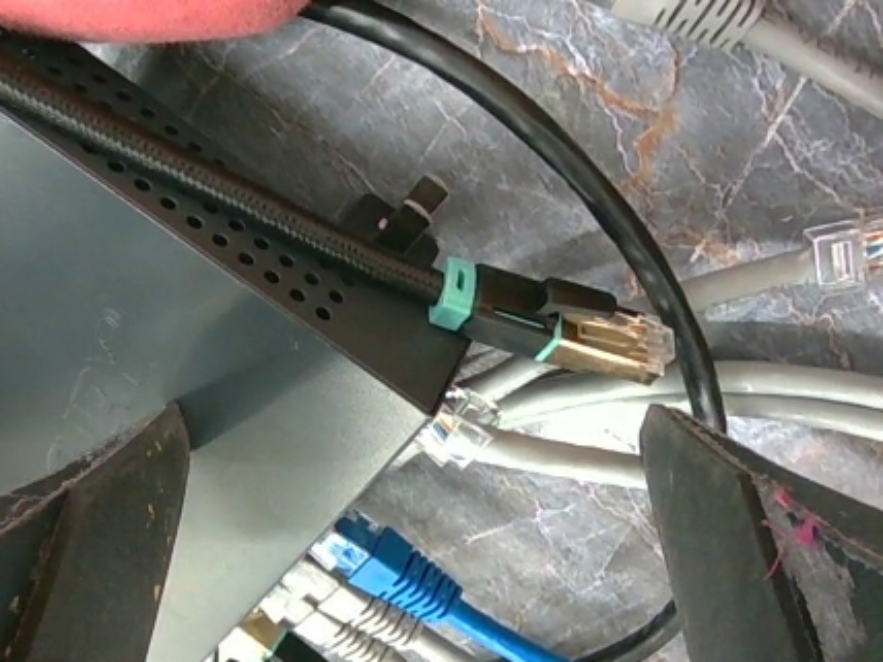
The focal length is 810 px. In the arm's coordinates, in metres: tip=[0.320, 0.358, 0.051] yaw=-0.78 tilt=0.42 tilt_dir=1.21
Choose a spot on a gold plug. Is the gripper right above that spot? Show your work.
Gold plug: pixel (597, 333)
Where the gripper would land: (414, 428)
Error right in the picture ~ 0.031 m
Error up in the picture ~ 0.022 m
Picture right, in the arm's axes = (cos(yaw), sin(yaw)) = (cos(-0.78), sin(-0.78)) = (0.711, -0.703)
Picture up, in the arm's axes = (-sin(yaw), cos(yaw)) = (0.703, 0.711)
Move = error right * picture right + error up * picture up = 0.031 * (0.711, -0.703) + 0.022 * (0.703, 0.711) = (0.038, -0.006) m
Target = tip + move = (0.320, 0.358) + (0.038, -0.006) = (0.358, 0.352) m
Length of the move = sqrt(0.038**2 + (-0.006)**2) = 0.038 m
Lined up (within 0.02 m)? 0.038 >= 0.02, so no
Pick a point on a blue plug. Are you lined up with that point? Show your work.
Blue plug: pixel (399, 574)
Where the gripper would land: (414, 428)
Error right in the picture ~ -0.006 m
Error up in the picture ~ -0.045 m
Picture right, in the arm's axes = (cos(yaw), sin(yaw)) = (cos(-0.78), sin(-0.78)) = (0.711, -0.703)
Picture up, in the arm's axes = (-sin(yaw), cos(yaw)) = (0.703, 0.711)
Move = error right * picture right + error up * picture up = -0.006 * (0.711, -0.703) + (-0.045) * (0.703, 0.711) = (-0.036, -0.028) m
Target = tip + move = (0.320, 0.358) + (-0.036, -0.028) = (0.284, 0.330) m
Length of the move = sqrt((-0.036)**2 + (-0.028)**2) = 0.046 m
Lined up (within 0.02 m)? 0.046 >= 0.02, so no
